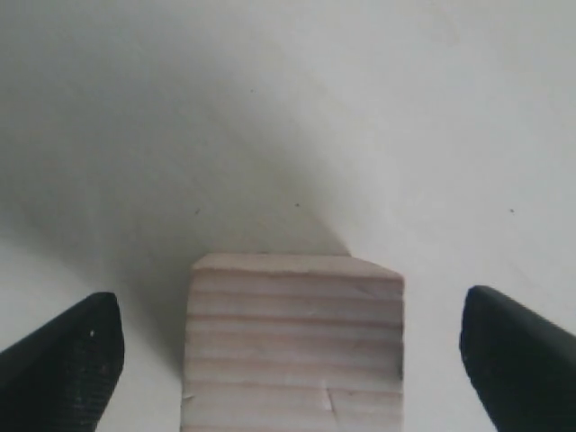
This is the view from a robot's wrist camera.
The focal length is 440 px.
pixel (283, 217) distance from viewpoint: 15.2 cm.
pixel (60, 215) range from camera: 14.5 cm.
pixel (182, 335) depth value: 14.6 cm.
